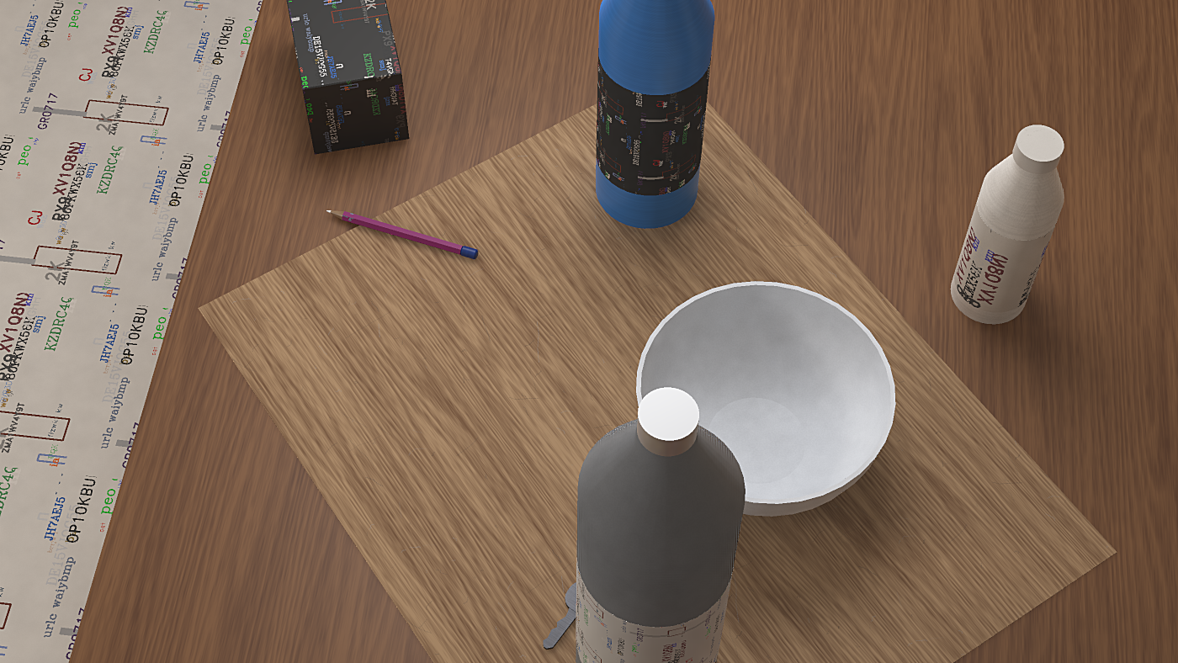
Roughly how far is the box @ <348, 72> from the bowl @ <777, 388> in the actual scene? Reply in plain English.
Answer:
The box @ <348, 72> and the bowl @ <777, 388> sit about 0.38 m from each other.
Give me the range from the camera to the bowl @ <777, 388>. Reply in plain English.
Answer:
In camera coordinates, the bowl @ <777, 388> has a depth of 1.25 m.
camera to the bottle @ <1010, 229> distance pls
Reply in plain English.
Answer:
The bottle @ <1010, 229> is at a depth of 1.20 m.
